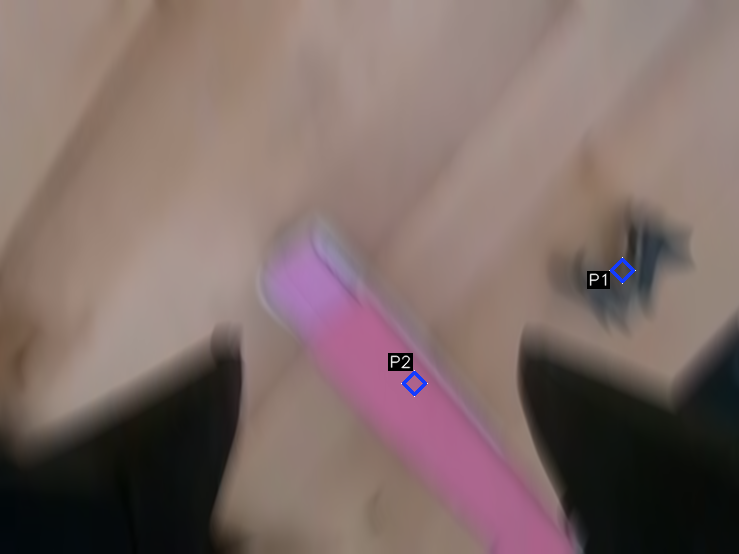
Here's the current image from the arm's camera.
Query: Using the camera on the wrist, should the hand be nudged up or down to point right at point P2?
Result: Down.
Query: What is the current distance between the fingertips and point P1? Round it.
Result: 19 centimeters.
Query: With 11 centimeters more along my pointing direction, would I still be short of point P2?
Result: No.
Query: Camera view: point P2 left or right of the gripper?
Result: Right.
